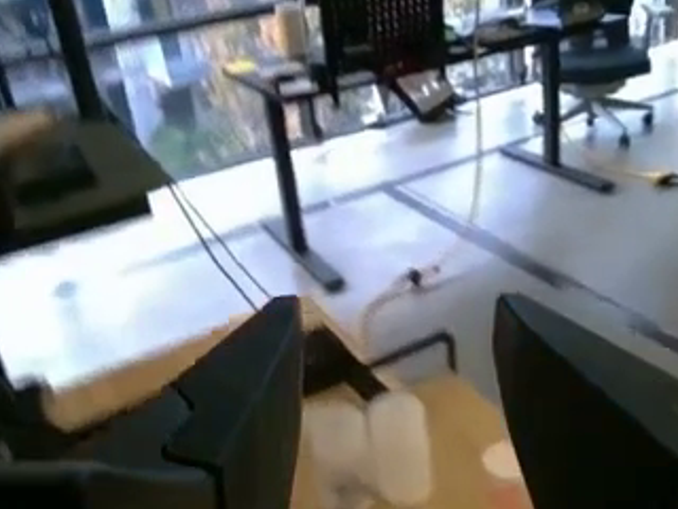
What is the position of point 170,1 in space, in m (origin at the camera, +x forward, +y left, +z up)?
(3.490, 0.878, 1.321)

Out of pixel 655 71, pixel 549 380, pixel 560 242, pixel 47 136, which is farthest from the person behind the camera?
pixel 655 71

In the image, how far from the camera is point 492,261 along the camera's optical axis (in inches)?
104.79

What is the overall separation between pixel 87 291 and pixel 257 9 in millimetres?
1781

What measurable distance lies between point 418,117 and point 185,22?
1.469 meters

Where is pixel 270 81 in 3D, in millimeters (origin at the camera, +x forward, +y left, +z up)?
(2494, 253, 638)

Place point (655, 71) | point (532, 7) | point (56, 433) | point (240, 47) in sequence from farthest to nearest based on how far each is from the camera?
1. point (655, 71)
2. point (240, 47)
3. point (532, 7)
4. point (56, 433)

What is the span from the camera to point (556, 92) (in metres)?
3.235

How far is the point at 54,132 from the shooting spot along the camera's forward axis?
4.063ft

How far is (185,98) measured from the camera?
368.8 cm

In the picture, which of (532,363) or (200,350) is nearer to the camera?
(532,363)

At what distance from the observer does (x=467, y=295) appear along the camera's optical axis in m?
2.480

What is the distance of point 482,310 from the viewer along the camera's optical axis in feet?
7.824

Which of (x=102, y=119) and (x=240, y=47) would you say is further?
(x=240, y=47)

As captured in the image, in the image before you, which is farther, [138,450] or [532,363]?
[532,363]

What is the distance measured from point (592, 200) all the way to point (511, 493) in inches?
112.31

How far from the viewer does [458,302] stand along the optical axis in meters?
2.445

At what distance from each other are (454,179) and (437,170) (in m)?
0.150

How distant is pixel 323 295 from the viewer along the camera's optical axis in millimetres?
2618

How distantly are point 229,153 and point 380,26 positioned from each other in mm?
1761

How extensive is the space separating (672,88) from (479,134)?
1.206 meters

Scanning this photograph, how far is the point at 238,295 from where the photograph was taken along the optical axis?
2.706 meters

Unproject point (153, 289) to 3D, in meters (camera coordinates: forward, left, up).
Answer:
(2.832, 0.757, -0.138)
